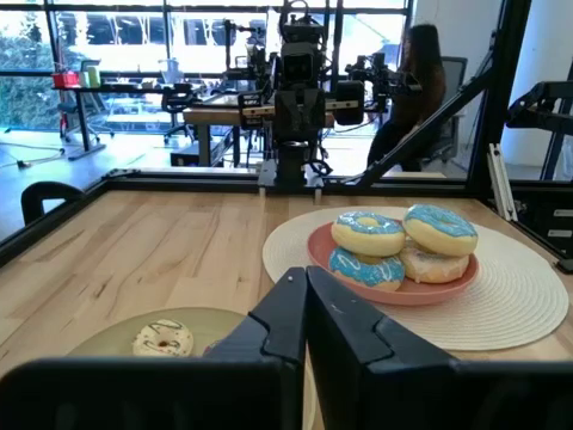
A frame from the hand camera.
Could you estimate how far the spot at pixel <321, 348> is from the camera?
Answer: 8.4 cm
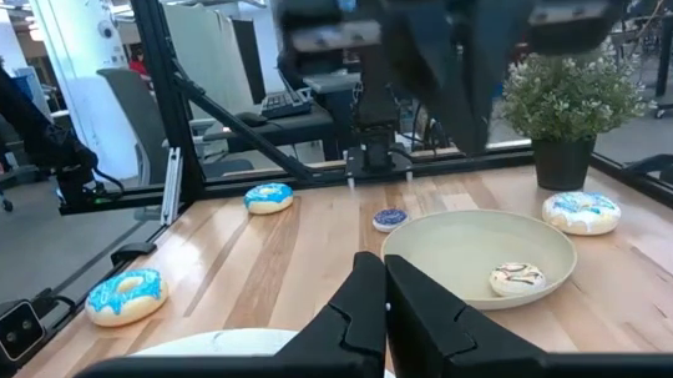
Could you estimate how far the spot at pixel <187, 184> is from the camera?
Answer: 77.6 cm
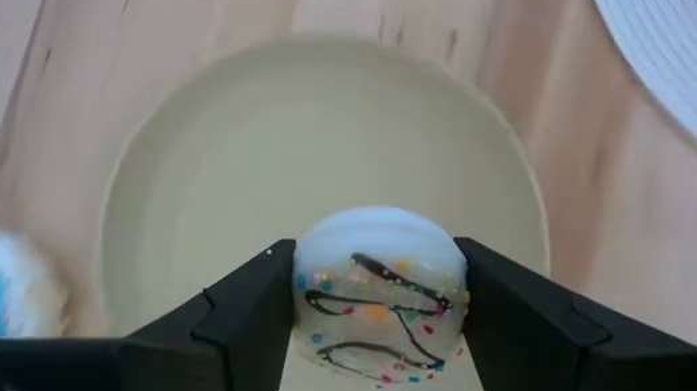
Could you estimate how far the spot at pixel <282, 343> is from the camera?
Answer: 8.8 cm
